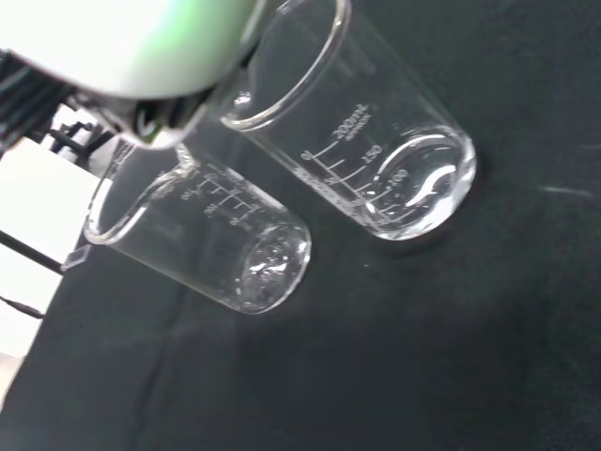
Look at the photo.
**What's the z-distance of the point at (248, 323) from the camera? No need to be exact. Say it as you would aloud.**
Thirty-one centimetres

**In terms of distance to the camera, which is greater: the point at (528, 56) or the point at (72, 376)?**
The point at (72, 376)

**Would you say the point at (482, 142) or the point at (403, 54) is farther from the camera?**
The point at (403, 54)

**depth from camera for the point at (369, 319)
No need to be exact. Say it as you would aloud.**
Twenty-five centimetres

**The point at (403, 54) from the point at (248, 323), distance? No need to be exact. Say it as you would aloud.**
Eighteen centimetres

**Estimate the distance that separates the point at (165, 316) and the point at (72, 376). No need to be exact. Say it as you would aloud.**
Eleven centimetres

